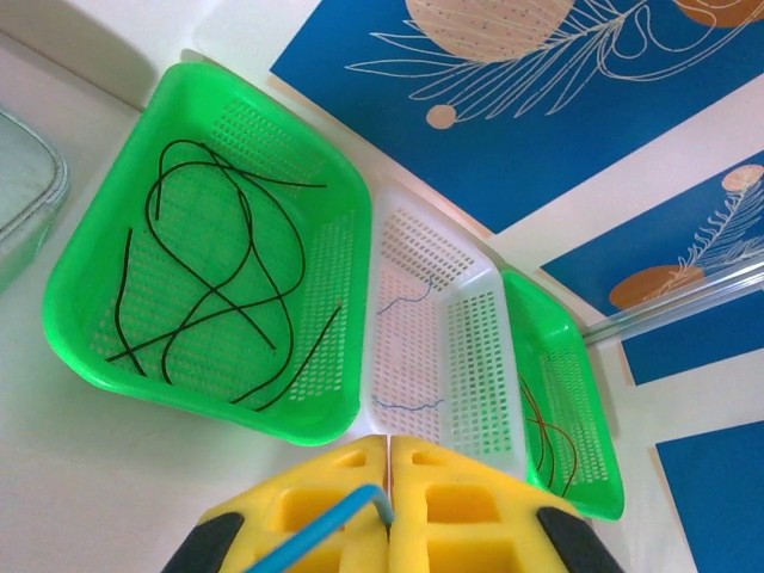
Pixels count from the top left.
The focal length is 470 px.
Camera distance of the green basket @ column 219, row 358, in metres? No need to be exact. 0.46 m
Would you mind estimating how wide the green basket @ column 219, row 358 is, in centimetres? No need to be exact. 26 cm
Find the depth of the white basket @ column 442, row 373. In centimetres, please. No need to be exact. 69 cm
